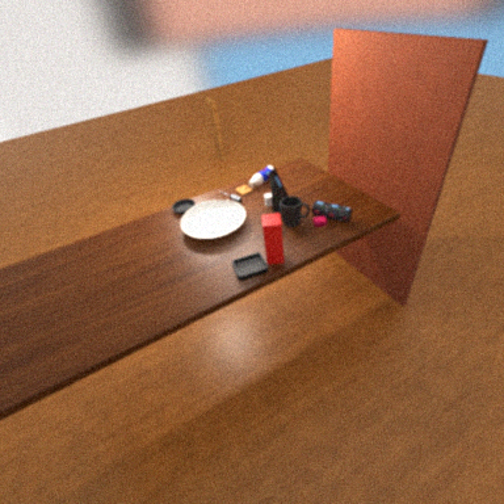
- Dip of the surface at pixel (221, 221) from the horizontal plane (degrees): 0°
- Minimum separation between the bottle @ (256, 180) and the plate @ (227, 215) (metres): 0.149 metres
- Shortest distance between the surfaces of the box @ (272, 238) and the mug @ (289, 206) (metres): 0.123 metres
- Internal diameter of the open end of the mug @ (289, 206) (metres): 0.066 metres
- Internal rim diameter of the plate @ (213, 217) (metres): 0.237 metres
